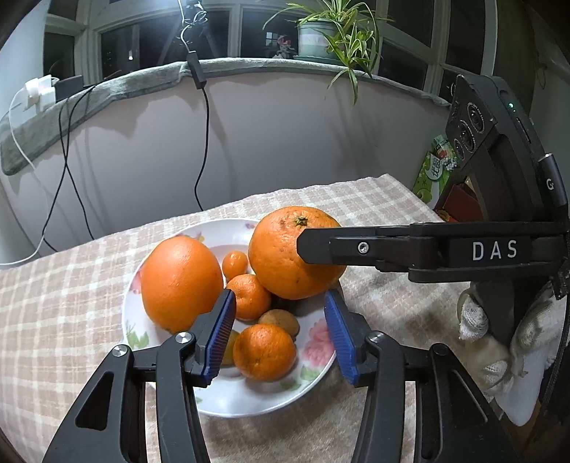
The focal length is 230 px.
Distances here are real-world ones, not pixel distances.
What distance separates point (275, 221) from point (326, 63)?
16.49 inches

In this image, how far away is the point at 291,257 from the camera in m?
0.134

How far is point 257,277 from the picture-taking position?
6.03 inches

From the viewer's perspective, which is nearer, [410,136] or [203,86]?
[203,86]

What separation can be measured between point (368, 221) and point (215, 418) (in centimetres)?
28.5

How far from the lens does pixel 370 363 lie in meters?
0.063

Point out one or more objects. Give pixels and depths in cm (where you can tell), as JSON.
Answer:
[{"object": "plate", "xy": [255, 396], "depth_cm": 11.4}, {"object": "curved pale wall", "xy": [248, 133], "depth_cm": 39.5}, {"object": "potted plant", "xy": [321, 34]}, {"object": "green carton", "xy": [433, 169], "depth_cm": 62.9}, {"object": "brown kiwi", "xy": [279, 321]}]

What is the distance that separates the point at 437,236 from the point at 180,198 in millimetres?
449

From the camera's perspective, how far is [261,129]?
401 millimetres

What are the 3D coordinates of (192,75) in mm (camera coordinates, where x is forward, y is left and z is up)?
(267, 143, 244)

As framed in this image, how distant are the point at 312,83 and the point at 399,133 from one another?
0.321m

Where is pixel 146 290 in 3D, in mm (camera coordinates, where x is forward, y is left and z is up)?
(128, 94, -39)

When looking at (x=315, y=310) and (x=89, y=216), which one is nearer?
(x=315, y=310)

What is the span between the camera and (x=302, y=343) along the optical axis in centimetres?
15.1

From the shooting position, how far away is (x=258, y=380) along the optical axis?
11.7 centimetres

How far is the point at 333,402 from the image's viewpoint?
12.9cm

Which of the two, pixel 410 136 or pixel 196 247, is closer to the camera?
pixel 196 247

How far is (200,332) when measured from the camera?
8.0 cm
